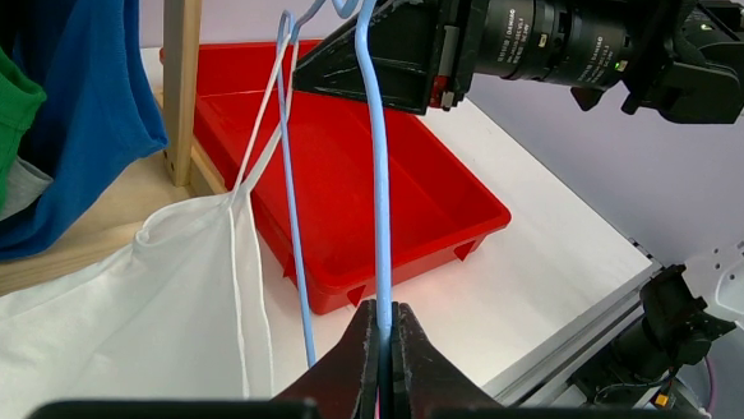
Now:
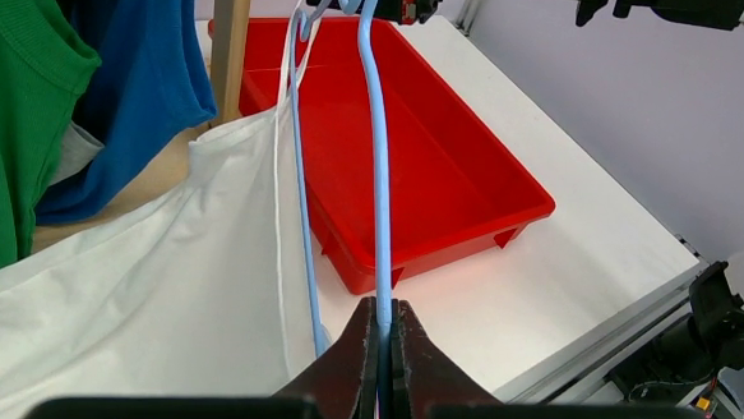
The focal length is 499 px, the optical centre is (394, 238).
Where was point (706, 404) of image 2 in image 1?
[664, 400]
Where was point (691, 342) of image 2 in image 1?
[646, 342]
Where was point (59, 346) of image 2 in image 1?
[11, 387]
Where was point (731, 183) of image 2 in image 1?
[676, 186]
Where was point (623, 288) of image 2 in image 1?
[581, 293]
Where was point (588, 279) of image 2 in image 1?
[547, 286]
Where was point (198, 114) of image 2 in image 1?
[149, 144]
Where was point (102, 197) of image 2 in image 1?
[53, 231]
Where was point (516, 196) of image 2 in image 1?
[473, 209]
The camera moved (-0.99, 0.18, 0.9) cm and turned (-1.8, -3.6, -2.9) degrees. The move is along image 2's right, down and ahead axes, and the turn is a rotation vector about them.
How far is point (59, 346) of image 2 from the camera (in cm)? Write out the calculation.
Match in image 1: (11, 387)
Lens distortion: small
With the camera's turn undone = (11, 387) rotated by (1.8, 3.6, 2.9) degrees = (55, 346)
Disparity in x = 55 - 59 = -4 px, too small to triangulate
Depth by eye ~ 40.2 cm
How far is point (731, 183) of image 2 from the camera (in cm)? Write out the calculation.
Match in image 1: (676, 186)
Lens distortion: small
With the camera's turn undone = (676, 186) rotated by (1.8, 3.6, 2.9) degrees = (723, 184)
Disparity in x = 723 - 731 = -8 px, too small to triangulate
Depth by eye ~ 77.7 cm
